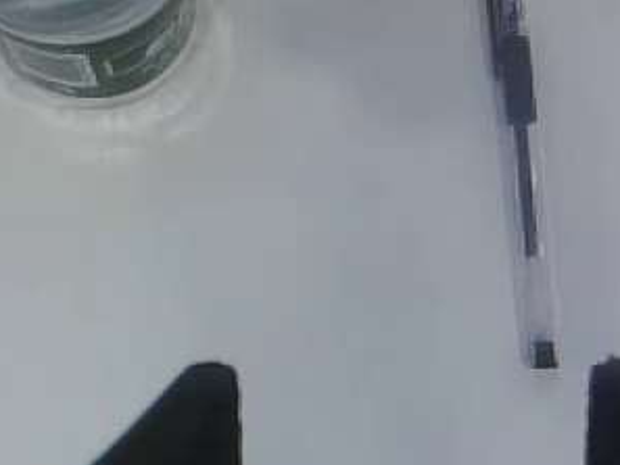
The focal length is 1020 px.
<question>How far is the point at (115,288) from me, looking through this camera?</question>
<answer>About 32.5 cm</answer>
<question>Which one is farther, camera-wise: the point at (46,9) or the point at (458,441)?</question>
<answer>The point at (458,441)</answer>
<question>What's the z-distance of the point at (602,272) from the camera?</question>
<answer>About 34.3 cm</answer>
